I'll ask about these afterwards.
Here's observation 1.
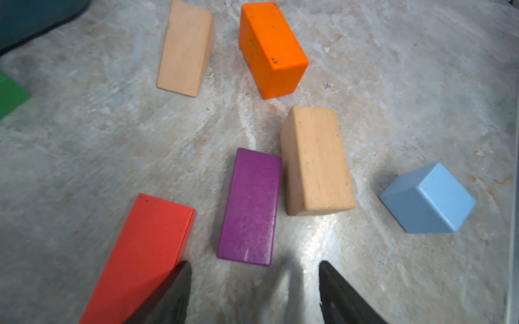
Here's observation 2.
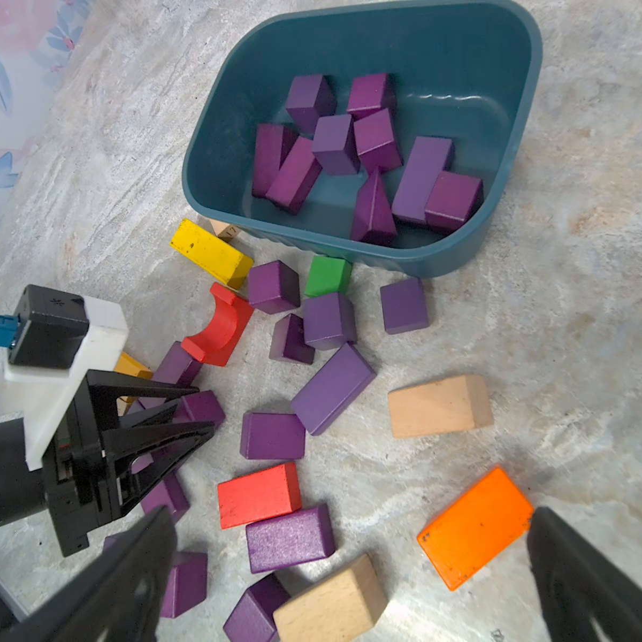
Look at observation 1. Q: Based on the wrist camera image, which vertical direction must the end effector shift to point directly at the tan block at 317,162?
up
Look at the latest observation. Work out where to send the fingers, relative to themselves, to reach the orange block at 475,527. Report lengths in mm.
63 millimeters to the right, then 95 millimeters down, then 68 millimeters forward
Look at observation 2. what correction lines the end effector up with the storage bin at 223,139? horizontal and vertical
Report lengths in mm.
115 millimeters to the left, then 79 millimeters up
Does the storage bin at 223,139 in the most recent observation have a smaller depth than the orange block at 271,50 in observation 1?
no
